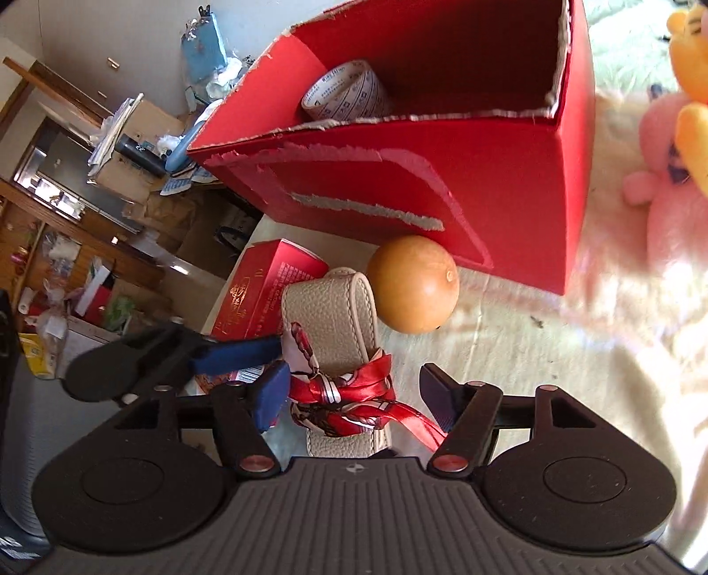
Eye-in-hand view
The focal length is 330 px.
<question>How far off is the point at (413, 42) from the pale bench located at (508, 353) (cm)? Roughly is fine.</question>
<answer>28 centimeters</answer>
<question>How far off is the small red carton located at (265, 287) from the red patterned scarf located at (349, 393) (cm)? Roughly is fine.</question>
<answer>11 centimeters</answer>
<question>How far off is the beige leather strap located at (329, 319) from the red cardboard box located at (442, 185) (cm)? Roughly is fine.</question>
<answer>7 centimeters</answer>
<question>How far off is the point at (527, 255) from the orange located at (411, 283) (cm)? Roughly is fine.</question>
<answer>6 centimeters</answer>
